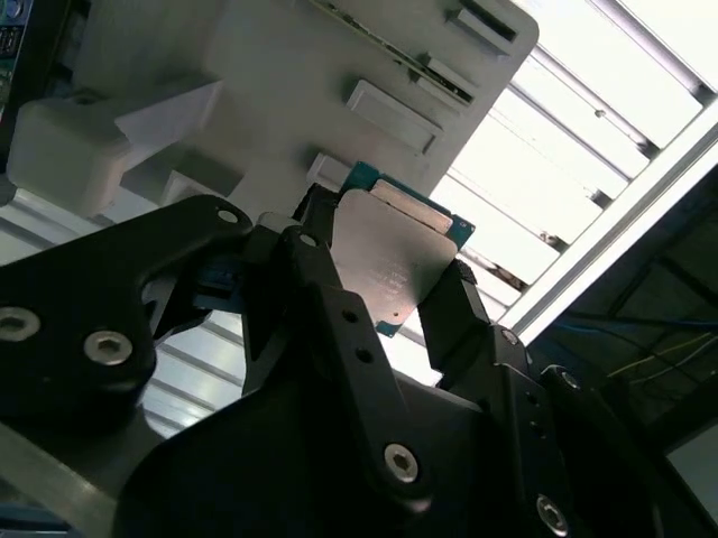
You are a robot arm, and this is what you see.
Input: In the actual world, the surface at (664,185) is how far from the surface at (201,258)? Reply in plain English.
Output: It's about 30.5 cm.
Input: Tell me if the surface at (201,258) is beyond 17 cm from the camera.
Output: Nope
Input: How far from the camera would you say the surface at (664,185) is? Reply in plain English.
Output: I'd estimate 28.6 cm.
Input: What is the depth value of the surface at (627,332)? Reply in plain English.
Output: About 129.8 cm from the camera.
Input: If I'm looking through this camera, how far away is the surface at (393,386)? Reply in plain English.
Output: Roughly 7.7 cm from the viewpoint.
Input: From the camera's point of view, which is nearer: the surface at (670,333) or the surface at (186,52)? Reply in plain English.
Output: The surface at (186,52) is nearer the lens.
